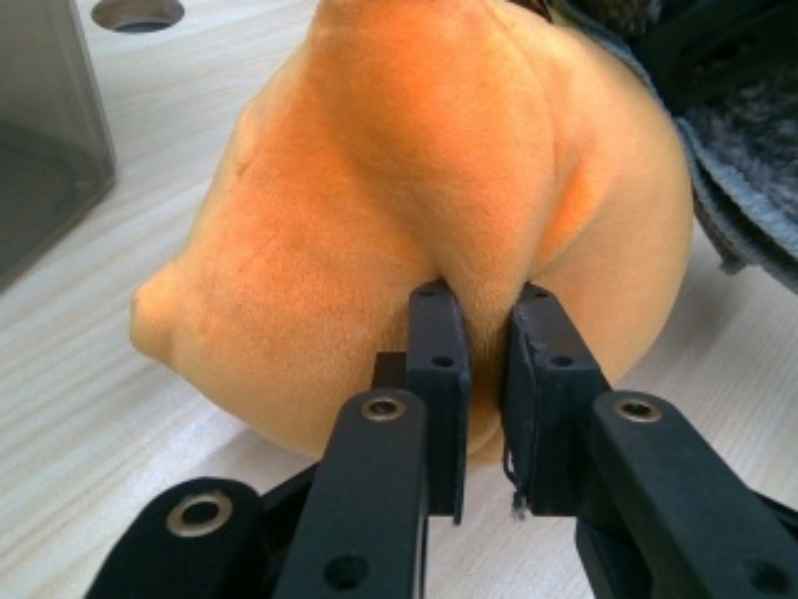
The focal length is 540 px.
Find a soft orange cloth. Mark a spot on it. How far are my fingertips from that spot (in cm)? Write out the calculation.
Where the fingertips would meet: pixel (480, 330), depth ≈ 11.2 cm
Soft orange cloth: pixel (425, 213), depth ≈ 9.3 cm
Ahead = object depth − fingertip depth = 9.3 − 11.2 = -1.9 cm
Right of the fingertips ≈ -1.1 cm
Down from the fingertips ≈ -2.1 cm
Total distance = √(ahead² + right² + down²) = √((-1.9)² + (-1.1)² + (-2.1)²) = 3.0 cm
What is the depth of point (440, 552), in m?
0.156
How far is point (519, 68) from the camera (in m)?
0.092
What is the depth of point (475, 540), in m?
0.159
